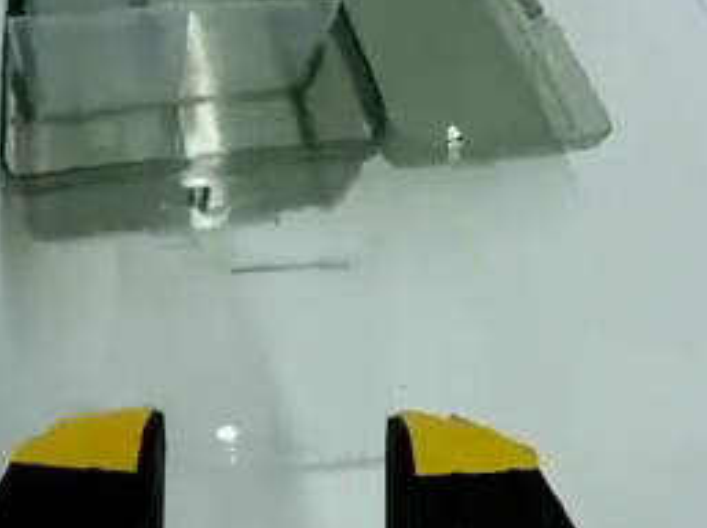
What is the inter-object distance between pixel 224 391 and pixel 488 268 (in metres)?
0.111

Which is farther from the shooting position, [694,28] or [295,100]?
[694,28]

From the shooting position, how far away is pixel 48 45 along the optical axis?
0.156m

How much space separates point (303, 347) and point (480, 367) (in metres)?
0.066

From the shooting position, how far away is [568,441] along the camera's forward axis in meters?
0.210

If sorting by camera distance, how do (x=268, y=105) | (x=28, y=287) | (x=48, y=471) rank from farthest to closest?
(x=268, y=105) > (x=28, y=287) > (x=48, y=471)

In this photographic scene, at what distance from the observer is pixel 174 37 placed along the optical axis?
0.174 m

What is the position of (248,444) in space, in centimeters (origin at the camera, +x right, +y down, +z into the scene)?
(-3.1, 5.8, 17.6)

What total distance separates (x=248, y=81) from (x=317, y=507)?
0.156 m

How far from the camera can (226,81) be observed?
8.21 inches

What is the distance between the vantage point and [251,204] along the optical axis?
0.205 metres

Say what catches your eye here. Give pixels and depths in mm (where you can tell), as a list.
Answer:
- clear plastic box [180,61]
- white table [636,312]: 243 mm

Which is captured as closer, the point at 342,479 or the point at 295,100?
the point at 342,479

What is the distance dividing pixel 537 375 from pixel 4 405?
0.615 ft

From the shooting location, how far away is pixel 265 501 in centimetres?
17.1

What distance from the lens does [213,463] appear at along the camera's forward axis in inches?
6.72

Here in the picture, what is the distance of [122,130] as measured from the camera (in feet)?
0.651

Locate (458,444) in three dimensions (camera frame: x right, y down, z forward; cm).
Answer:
(1.9, 3.3, 10.1)
